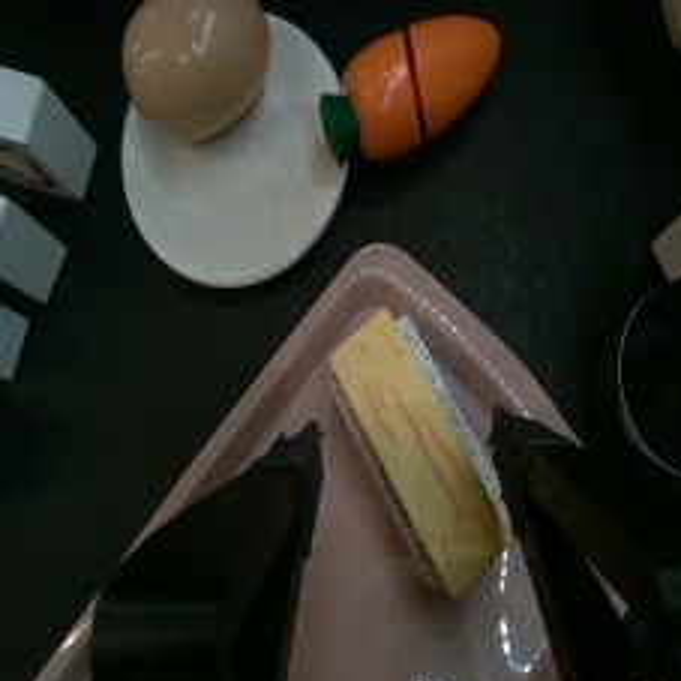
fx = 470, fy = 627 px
Can you tell me whether the egg block or the carrot is closer to the camera? -> the egg block
If I drew a straight line from the white plate at column 223, row 196 to the pink tray at column 349, row 649, how long would it be in inches? No need to be exact. -> 6 inches
Say the depth of the white plate. [inches] No need to be exact. -> 8 inches
Before I go further, how long is the carrot in inches? No need to be exact. -> 3 inches
